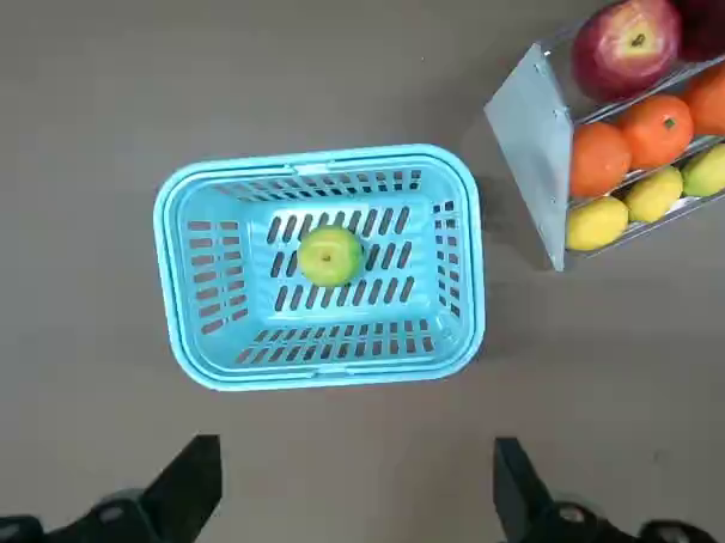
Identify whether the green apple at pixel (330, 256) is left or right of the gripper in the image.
Hmm, left.
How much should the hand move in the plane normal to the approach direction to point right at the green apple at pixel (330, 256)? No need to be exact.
You'd move 6 cm left and 4 cm up.
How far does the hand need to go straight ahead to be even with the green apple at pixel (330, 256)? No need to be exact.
It's 42 cm.
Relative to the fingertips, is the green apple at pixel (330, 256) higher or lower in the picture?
In the picture, the green apple at pixel (330, 256) appears higher than the fingertips.
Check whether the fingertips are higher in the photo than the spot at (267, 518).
Yes.
